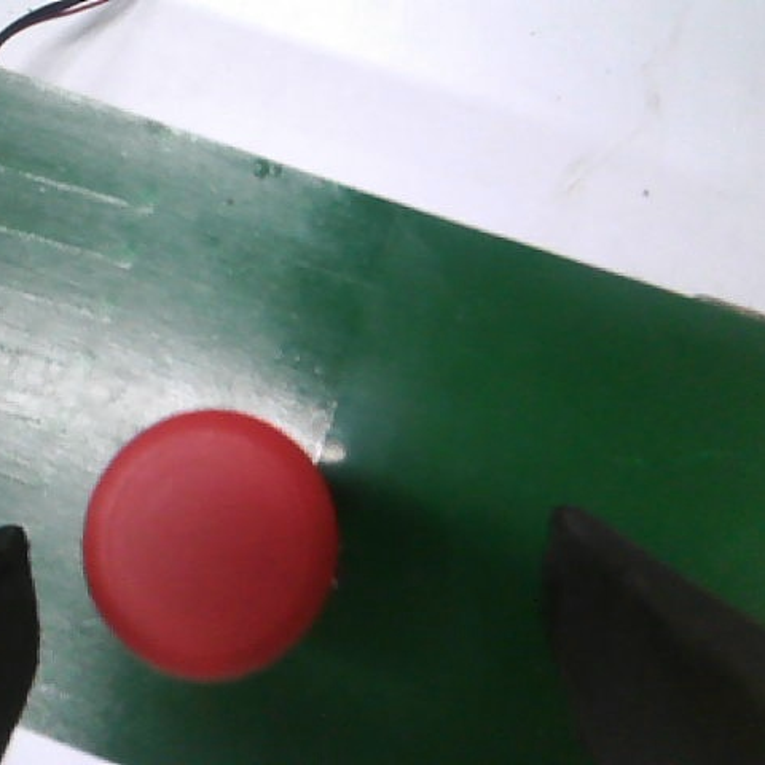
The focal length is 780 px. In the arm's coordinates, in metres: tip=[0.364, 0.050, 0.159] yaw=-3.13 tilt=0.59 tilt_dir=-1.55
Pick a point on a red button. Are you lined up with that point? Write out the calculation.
Red button: at (211, 542)
Spot straight below the gripper: (302, 579)
Gap right in the image ≈ -0.013 m
Gap up in the image ≈ 0.005 m
Image right, in the arm's axes = (cos(yaw), sin(yaw)) = (cos(-3.13), sin(-3.13)) = (-1.000, -0.012)
Image up, in the arm's axes = (-sin(yaw), cos(yaw)) = (0.012, -1.000)
Move = gap right × image right + gap up × image up = -0.013 × (-1.000, -0.012) + 0.005 × (0.012, -1.000) = (0.013, -0.005) m
Target = tip + move = (0.364, 0.050) + (0.013, -0.005) = (0.377, 0.045) m
Length of the move = √(0.013² + (-0.005)²) = 0.014 m
Lined up (within 0.02 m)? 0.014 < 0.02, so yes
